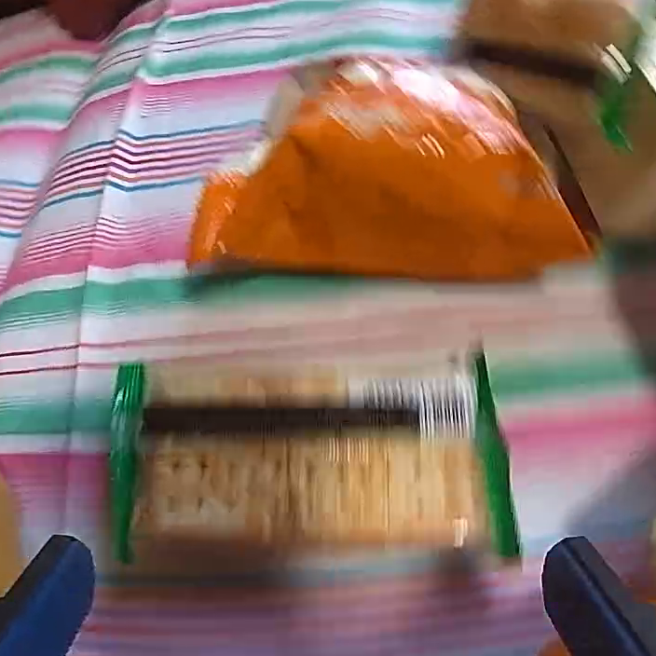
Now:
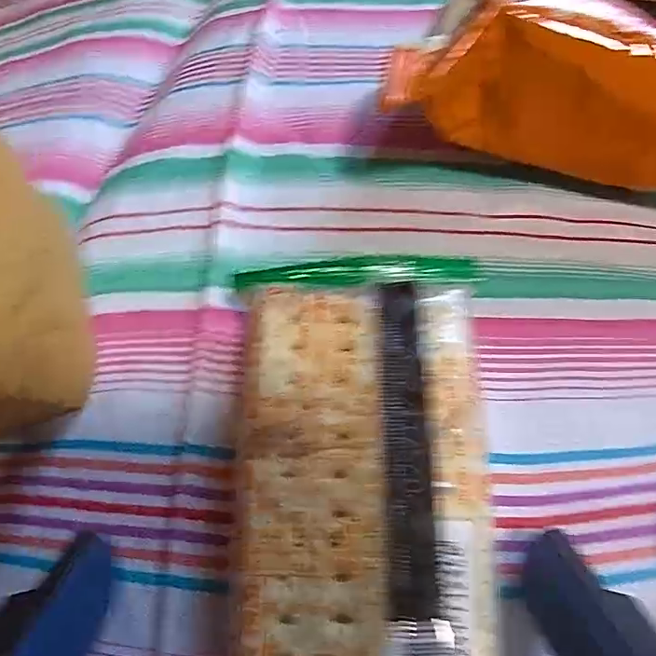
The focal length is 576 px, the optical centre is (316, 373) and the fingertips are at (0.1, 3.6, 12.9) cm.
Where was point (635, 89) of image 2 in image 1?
[447, 196]
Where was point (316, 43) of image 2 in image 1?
[175, 129]
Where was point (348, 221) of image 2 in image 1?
[190, 348]
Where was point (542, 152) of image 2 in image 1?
[367, 258]
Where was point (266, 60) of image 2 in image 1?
[126, 159]
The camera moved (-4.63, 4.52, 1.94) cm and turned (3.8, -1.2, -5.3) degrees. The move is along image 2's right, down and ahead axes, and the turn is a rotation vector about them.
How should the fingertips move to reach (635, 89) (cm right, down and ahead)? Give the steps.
Same point in image 1: (447, 196)
Lens distortion: too large to triangulate
Estimated depth ~ 12.9 cm
Right of the camera ~ 8.9 cm
Down from the camera ~ -8.0 cm
Offset = (right, down, depth) - fingertips = (8.9, -8.0, 12.9) - (0.1, 3.6, 12.9) = (8.8, -11.6, 0.0) cm
Would the fingertips close on that exact spot? no
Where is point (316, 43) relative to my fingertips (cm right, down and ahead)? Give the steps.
Same point in image 1: (175, 129)
Lens distortion: too large to triangulate
Estimated depth ~ 21.3 cm
Right of the camera ~ 0.0 cm
Down from the camera ~ -13.9 cm
Offset = (right, down, depth) - fingertips = (0.0, -13.9, 21.3) - (0.1, 3.6, 12.9) = (-0.1, -17.5, 8.4) cm
Would the fingertips close on that exact spot? no
